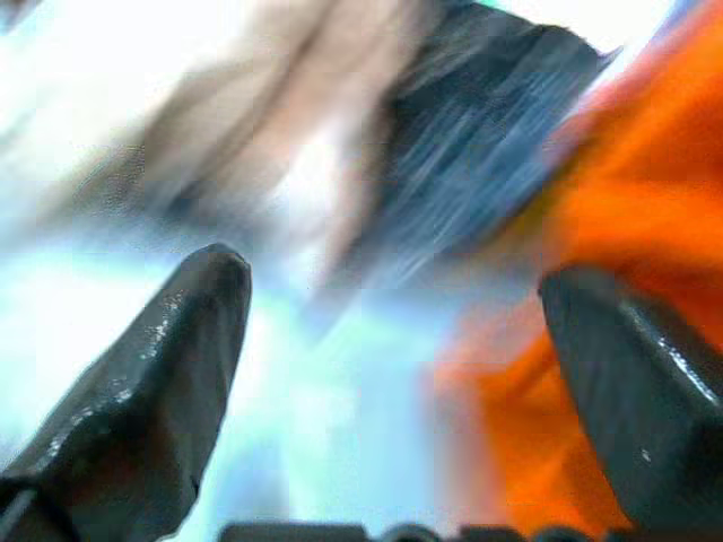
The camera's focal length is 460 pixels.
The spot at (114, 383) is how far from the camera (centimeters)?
5.8cm
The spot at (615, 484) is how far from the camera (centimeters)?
7.5cm
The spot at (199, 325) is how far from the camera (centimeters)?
7.0cm
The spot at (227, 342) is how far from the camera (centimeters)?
8.3cm
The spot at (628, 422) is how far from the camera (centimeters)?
7.2cm
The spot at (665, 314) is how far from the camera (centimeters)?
7.3cm
